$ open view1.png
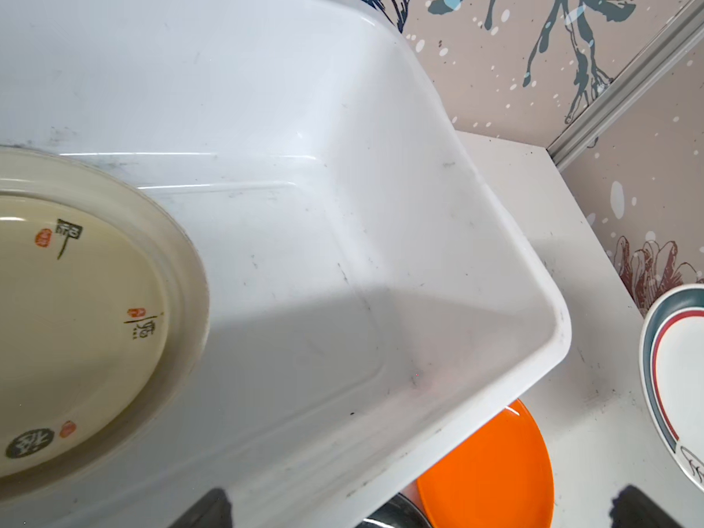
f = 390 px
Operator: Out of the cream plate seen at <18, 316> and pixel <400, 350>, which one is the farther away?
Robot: Pixel <400, 350> is the farther one.
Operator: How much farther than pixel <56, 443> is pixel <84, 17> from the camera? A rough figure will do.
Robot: 4 centimeters.
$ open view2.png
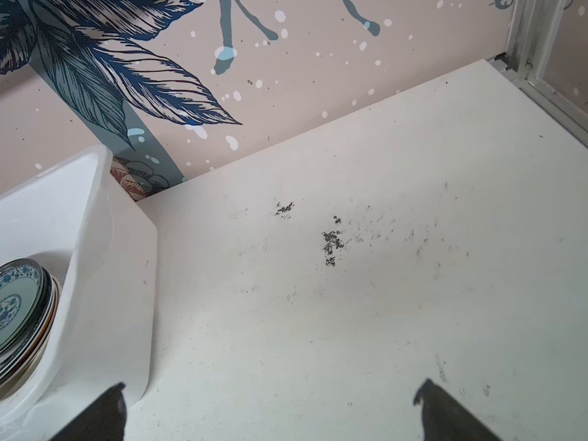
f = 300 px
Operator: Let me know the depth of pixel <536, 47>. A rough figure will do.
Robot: Its depth is about 45 centimeters.
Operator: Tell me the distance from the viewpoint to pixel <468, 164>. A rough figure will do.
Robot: Roughly 37 centimeters from the viewpoint.
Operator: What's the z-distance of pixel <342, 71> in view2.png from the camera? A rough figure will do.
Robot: Maybe 47 centimeters.
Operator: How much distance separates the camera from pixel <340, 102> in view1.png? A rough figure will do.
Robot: It's about 38 centimeters away.
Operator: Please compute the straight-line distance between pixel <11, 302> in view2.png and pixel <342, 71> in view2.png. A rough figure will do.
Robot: Looks like 59 centimeters.
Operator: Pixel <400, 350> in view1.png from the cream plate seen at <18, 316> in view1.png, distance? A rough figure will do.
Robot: It comes to 26 centimeters.
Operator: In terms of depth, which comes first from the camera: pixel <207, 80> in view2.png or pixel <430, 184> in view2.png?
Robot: I'd say pixel <430, 184> in view2.png.
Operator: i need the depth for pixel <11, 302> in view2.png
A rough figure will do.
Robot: I'd estimate 41 centimeters.
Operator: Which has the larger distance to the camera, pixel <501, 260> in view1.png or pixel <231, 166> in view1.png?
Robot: Pixel <231, 166> in view1.png is farther.
